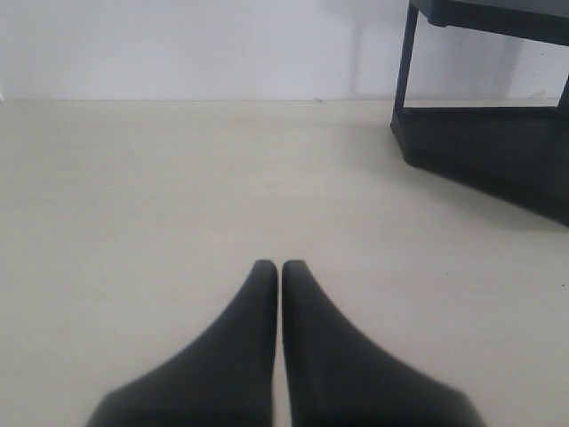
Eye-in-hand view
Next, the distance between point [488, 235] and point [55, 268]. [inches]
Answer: 15 inches.
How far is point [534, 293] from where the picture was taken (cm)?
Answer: 35 centimeters.
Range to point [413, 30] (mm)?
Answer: 491 millimeters.
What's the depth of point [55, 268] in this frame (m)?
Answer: 0.39 meters.
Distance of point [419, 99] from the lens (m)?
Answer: 0.67 meters.
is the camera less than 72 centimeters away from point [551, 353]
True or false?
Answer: True.
